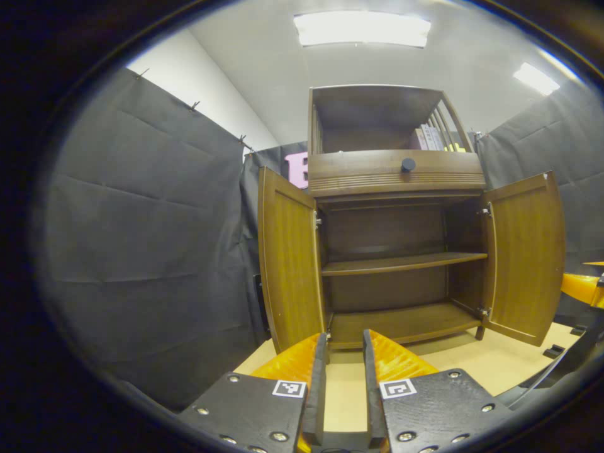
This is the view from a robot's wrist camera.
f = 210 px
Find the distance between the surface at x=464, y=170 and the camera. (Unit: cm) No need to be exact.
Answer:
51 centimetres
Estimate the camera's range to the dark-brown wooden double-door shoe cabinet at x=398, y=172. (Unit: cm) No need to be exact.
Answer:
59 centimetres
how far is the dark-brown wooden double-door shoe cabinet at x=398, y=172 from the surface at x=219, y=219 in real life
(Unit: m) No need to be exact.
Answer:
1.75 metres
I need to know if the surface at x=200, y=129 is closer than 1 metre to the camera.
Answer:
No
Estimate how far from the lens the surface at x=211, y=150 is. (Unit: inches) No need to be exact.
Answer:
76 inches
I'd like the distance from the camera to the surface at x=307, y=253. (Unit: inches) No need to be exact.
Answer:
23 inches
